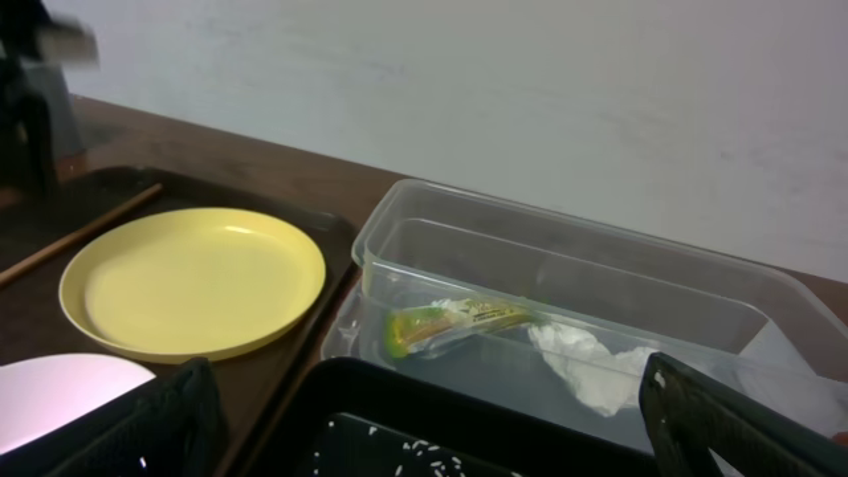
> how much further forward from the fingertips to the yellow plate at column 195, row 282
0.226 m.
> Is the gripper to the left of the yellow plate in the image? Yes or no?
No.
